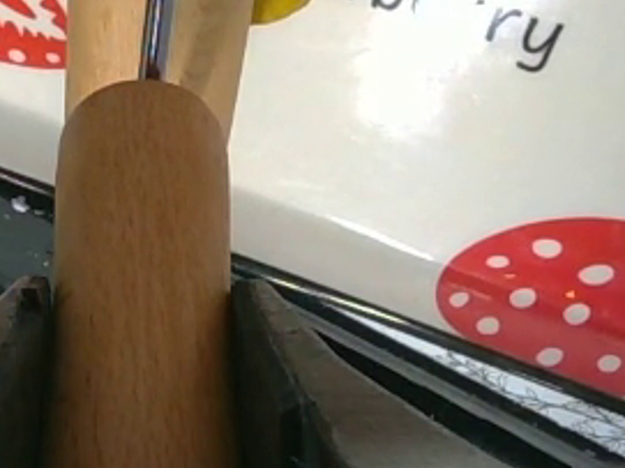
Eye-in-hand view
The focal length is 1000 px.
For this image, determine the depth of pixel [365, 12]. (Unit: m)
Approximately 0.291m.
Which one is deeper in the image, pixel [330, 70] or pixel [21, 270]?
Pixel [21, 270].
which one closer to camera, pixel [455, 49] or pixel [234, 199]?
Pixel [455, 49].
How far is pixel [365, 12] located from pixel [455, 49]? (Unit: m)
Approximately 0.027m.
